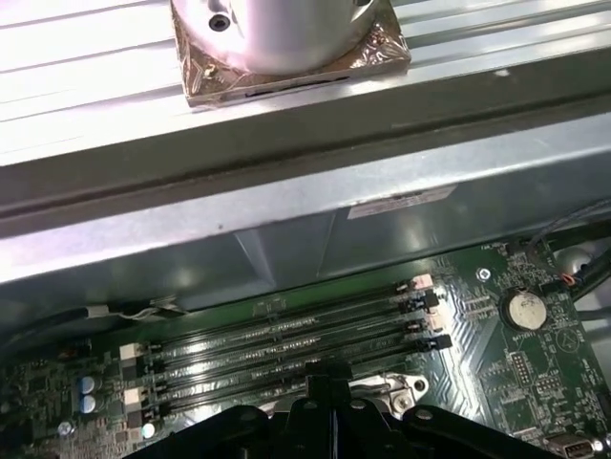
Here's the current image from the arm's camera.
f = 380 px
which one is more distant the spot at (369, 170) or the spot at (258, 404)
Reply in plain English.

Checking the spot at (369, 170) against the spot at (258, 404), the farther from the camera turns out to be the spot at (258, 404).

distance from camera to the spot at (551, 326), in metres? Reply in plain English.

The spot at (551, 326) has a depth from the camera of 0.20 m.

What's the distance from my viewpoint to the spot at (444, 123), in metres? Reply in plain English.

From where the picture was taken, the spot at (444, 123) is about 0.06 m away.

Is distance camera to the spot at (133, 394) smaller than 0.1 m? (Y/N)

N.

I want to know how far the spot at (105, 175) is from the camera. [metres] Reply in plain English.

From where the picture was taken, the spot at (105, 175) is about 0.06 m away.

